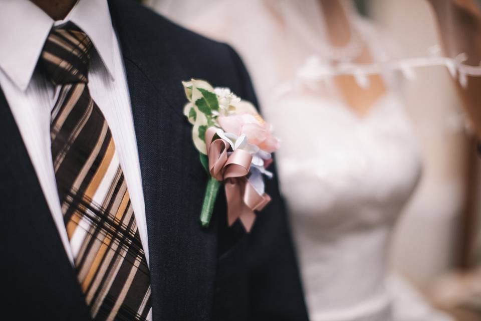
approx. length of the pink satin ribbon (centimeters) = 8
required jaw opening for the flower stem near [209, 200] (centimeters) = 1
the necktie knot aperture needed (centimeters) = 4
gripper opening for the boutonniere (centimeters) = 6
larger object (the boutonniere vs the pink rose) = boutonniere
